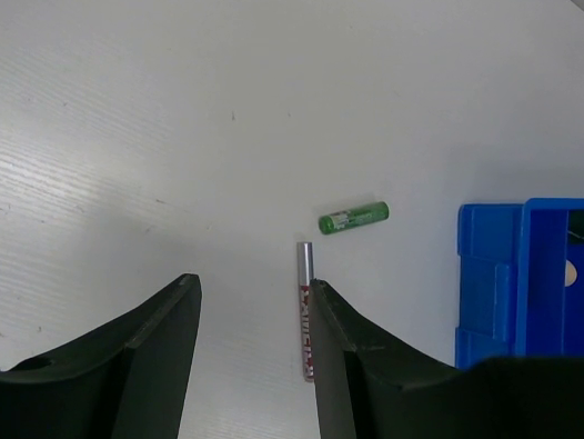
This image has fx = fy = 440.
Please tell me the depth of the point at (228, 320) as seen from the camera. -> Approx. 0.378 metres
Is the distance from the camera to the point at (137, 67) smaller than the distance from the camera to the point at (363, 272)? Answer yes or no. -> Yes
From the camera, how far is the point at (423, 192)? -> Approx. 0.461 metres
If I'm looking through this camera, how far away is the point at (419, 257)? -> Approx. 0.461 metres
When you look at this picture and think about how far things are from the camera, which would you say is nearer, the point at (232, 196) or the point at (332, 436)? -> The point at (332, 436)
